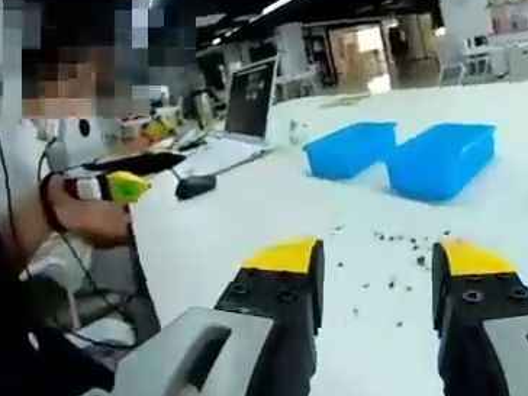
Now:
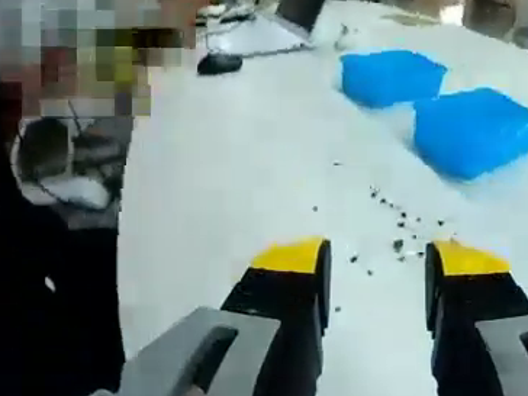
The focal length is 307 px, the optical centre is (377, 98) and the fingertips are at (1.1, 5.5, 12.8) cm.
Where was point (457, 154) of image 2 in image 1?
[434, 182]
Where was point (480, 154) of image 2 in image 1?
[453, 174]
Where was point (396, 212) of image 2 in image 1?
[404, 241]
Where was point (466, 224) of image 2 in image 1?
[465, 226]
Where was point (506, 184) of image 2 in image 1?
[484, 188]
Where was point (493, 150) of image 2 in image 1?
[462, 167]
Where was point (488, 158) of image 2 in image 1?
[460, 175]
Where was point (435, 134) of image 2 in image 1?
[409, 174]
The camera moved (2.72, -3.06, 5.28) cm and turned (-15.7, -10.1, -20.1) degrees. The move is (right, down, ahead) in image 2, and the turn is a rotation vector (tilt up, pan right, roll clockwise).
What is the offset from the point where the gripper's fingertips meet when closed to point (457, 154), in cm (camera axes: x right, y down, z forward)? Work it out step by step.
In image 1: (434, 182)
Lens distortion: small
Without the rotation = (434, 182) rotated by (15.7, 10.1, 20.1) degrees = (469, 123)
Parallax in y = 123 − 154 = -31 px
Pixels from centre = 123 − 98 = 25 px
Depth = (focal length × move down − pixels from centre × move ahead) / parallax = (307 × (-3.06) − 25 × 5.28) / (-31) = (-939.42 − 132) / (-31) = -1071.42 / (-31) = 34.6 cm
Right of the camera ≈ 9.3 cm
Down from the camera ≈ 6.6 cm
From the fingertips = (right, down, depth) − fingertips = (9.3, 6.6, 34.6) − (1.1, 5.5, 12.8) = (8.2, 1.1, 21.8) cm
Between the fingers? no
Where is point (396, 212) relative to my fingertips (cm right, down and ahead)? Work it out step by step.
In image 1: (404, 241)
Lens distortion: too large to triangulate
Depth ≈ 28.2 cm
Right of the camera ≈ 1.9 cm
Down from the camera ≈ 11.1 cm
From the fingertips = (right, down, depth) − fingertips = (1.9, 11.1, 28.2) − (1.1, 5.5, 12.8) = (0.8, 5.6, 15.4) cm
Between the fingers? no
